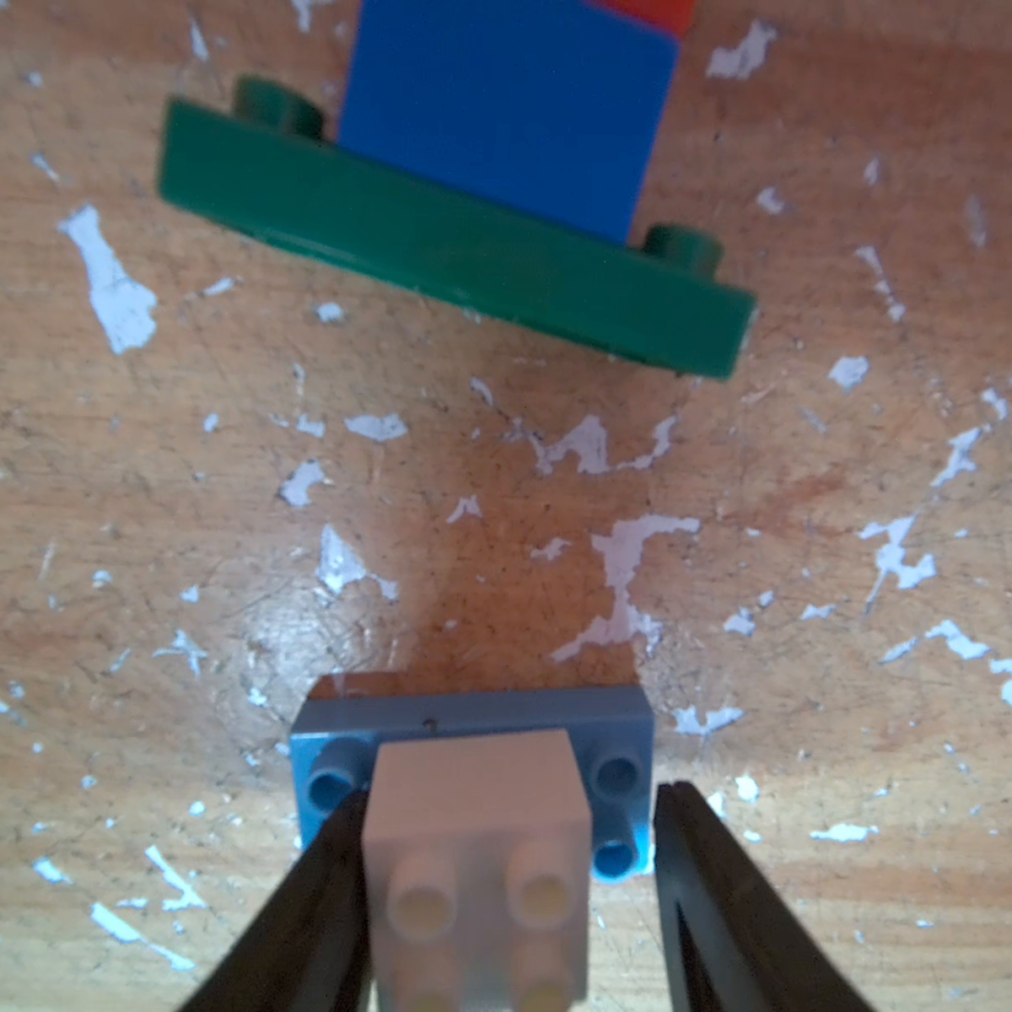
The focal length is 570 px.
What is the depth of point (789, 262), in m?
0.092
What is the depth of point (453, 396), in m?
0.094
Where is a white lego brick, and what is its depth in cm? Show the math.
Position in the image: (478, 824)
Opposite edges: (366, 875), (588, 870)
Apparent size = √((588 − 366)² + (875 − 870)²) = 222 px
Actual size ≈ 3.0 cm
Distance = focal length × actual size ÷ apparent size = 570 × 3.0 ÷ 222 = 7.7 cm
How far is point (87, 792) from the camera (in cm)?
10.7
